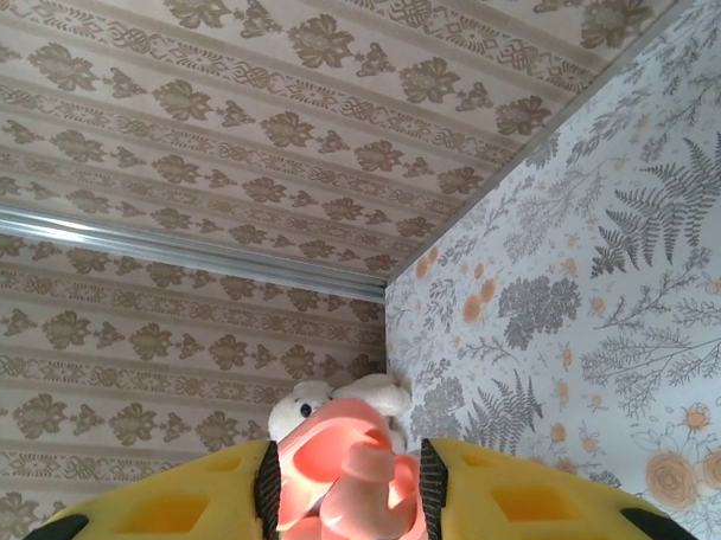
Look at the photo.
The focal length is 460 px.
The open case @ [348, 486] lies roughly 1.0 inches from the fingertips.
